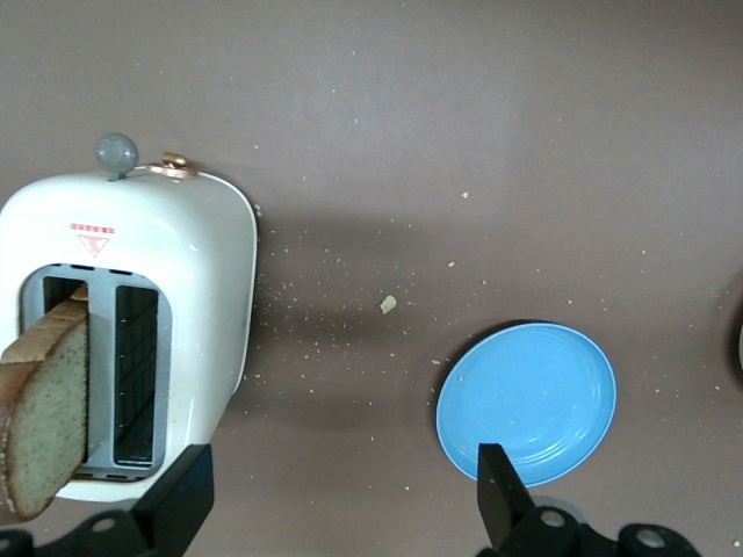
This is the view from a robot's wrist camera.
The three-part move needed to put the fingertips on the toaster at pixel (185, 279) is 0.106 m left, 0.055 m up and 0.114 m forward.
The camera sees the blue plate at pixel (528, 400) at a depth of 0.496 m.
The side-to-side move that centers the gripper on the blue plate at pixel (528, 400) is 0.179 m right.
